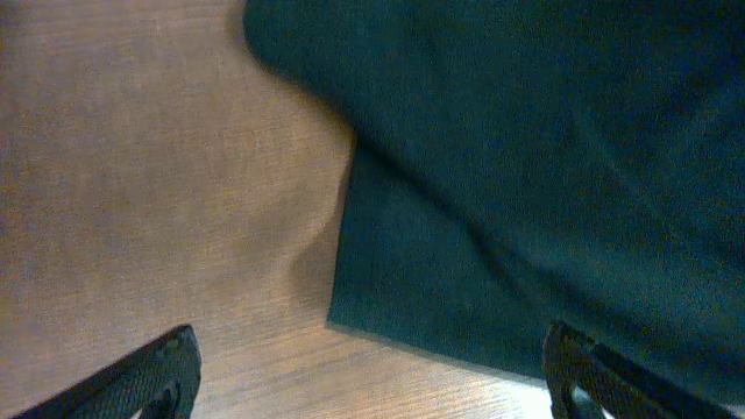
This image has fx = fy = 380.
Centering the claw on the navy garment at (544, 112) means moving it 82 mm to the right and 35 mm up.
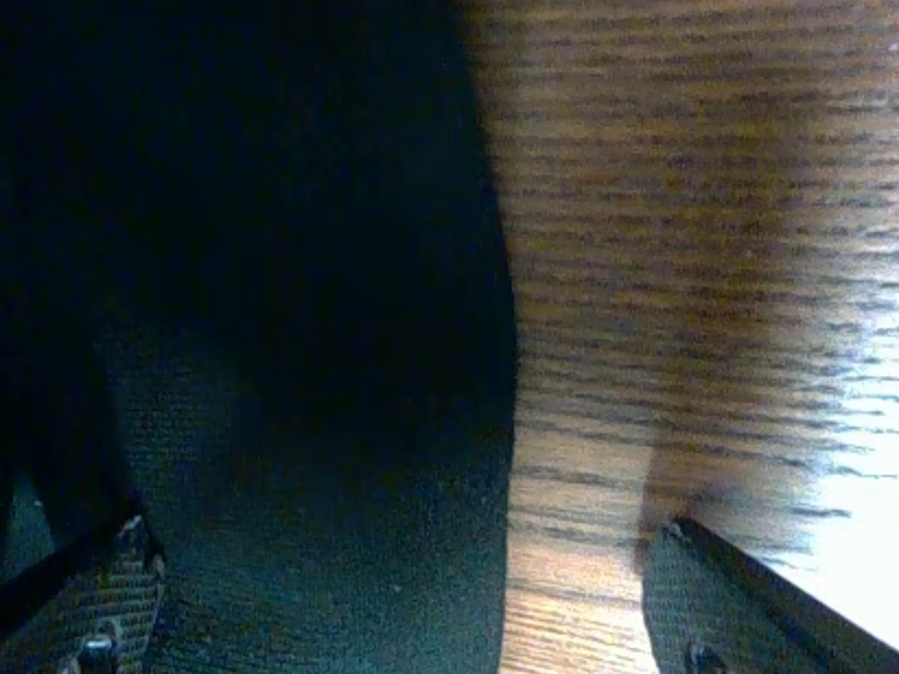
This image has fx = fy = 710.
Centering the claw on the black fabric at (127, 99) means moving it 35 mm to the left and 56 mm up.
